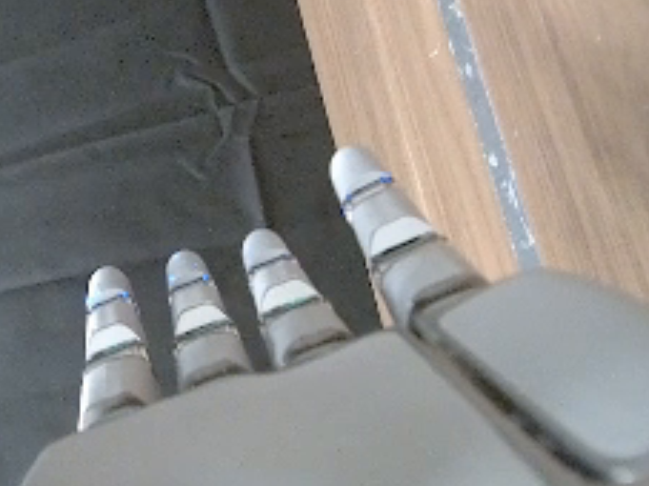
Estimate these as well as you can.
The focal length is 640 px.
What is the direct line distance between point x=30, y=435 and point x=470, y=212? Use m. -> 0.356 m
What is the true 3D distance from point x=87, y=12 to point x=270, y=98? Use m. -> 0.184 m
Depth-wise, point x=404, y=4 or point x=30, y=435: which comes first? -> point x=404, y=4
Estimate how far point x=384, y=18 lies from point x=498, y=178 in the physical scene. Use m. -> 0.127 m
